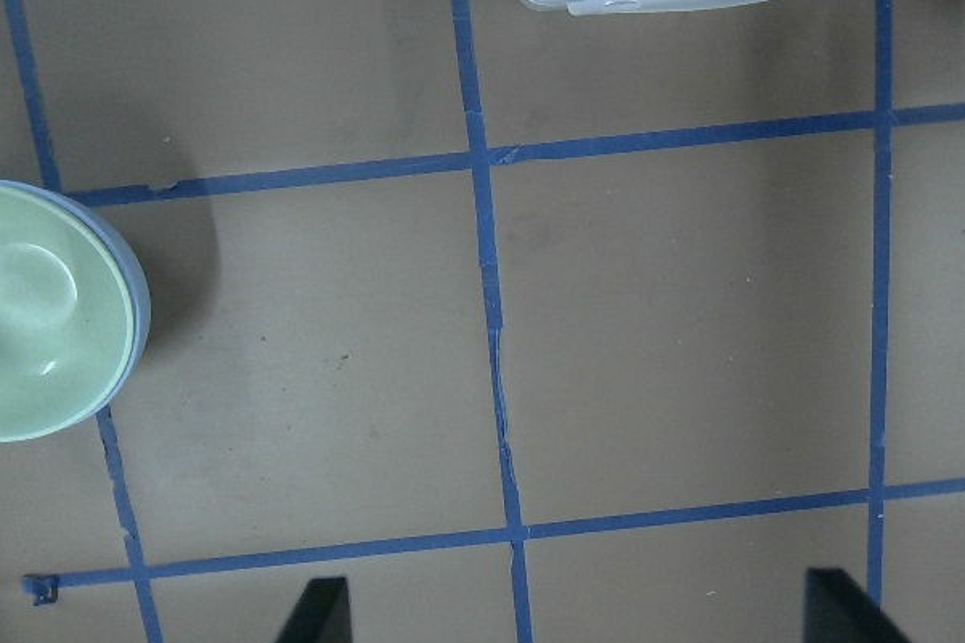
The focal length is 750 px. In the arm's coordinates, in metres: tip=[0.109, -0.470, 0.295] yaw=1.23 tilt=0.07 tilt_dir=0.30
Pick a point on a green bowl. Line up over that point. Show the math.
Green bowl: pixel (66, 296)
Where the gripper would land: (520, 340)
Gap right in the image ≈ -0.261 m
Gap up in the image ≈ 0.038 m
Image right, in the arm's axes = (cos(yaw), sin(yaw)) = (cos(1.23), sin(1.23)) = (0.334, 0.942)
Image up, in the arm's axes = (-sin(yaw), cos(yaw)) = (-0.942, 0.334)
Move = gap right * image right + gap up * image up = -0.261 * (0.334, 0.942) + 0.038 * (-0.942, 0.334) = (-0.123, -0.233) m
New position = tip + move = (0.109, -0.470) + (-0.123, -0.233) = (-0.014, -0.703) m
Distance to move = sqrt((-0.123)^2 + (-0.233)^2) = 0.263 m
Lined up before moving (within 0.02 m)? 0.263 >= 0.02, so no
